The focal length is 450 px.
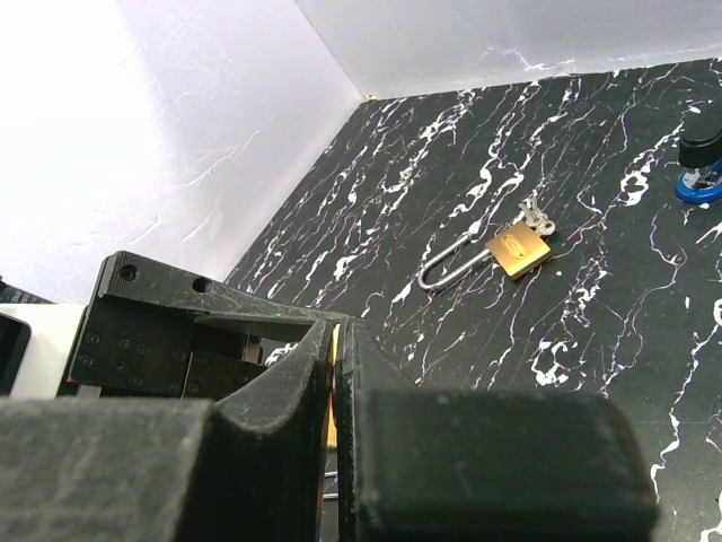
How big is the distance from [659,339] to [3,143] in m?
0.77

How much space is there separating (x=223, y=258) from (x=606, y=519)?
0.80 meters

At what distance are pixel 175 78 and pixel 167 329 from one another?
608 mm

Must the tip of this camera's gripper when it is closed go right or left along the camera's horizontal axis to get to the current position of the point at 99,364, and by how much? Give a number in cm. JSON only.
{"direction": "left", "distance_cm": 11.0}

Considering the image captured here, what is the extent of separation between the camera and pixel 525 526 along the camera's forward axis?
0.095ft

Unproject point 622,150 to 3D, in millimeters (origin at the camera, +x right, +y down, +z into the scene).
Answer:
(266, -127, 449)

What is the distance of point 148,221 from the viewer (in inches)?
27.89

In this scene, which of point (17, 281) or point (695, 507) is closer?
point (695, 507)

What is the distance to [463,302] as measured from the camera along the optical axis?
1.484 ft

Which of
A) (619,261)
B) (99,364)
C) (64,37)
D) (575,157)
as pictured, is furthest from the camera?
(64,37)

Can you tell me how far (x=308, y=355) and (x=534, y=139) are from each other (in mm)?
516

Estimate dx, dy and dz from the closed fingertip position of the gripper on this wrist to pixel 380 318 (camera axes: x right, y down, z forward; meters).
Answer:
(0.030, 0.033, 0.355)

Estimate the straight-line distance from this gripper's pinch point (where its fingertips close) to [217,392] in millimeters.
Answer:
115

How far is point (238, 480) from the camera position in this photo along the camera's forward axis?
4.8cm

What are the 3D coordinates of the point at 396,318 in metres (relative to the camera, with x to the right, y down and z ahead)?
(0.038, 0.048, 0.491)

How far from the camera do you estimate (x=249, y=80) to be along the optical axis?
0.76 m

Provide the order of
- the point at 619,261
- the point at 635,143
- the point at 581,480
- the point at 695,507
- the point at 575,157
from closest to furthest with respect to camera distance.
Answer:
1. the point at 581,480
2. the point at 695,507
3. the point at 619,261
4. the point at 635,143
5. the point at 575,157

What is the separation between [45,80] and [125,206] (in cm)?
19.0

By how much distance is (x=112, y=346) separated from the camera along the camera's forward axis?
0.20 metres

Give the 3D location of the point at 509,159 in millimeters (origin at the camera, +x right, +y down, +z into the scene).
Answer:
(179, -140, 538)

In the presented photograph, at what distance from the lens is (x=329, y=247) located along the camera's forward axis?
646 millimetres

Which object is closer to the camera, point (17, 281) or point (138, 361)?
point (138, 361)

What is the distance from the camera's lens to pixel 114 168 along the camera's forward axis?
66.4 cm

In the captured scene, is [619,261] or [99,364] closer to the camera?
[99,364]

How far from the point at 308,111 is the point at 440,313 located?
552 millimetres

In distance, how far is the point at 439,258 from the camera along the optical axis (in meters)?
0.50

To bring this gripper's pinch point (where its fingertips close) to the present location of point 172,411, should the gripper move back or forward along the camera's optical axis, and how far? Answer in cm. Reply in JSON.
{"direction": "back", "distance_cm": 11.6}
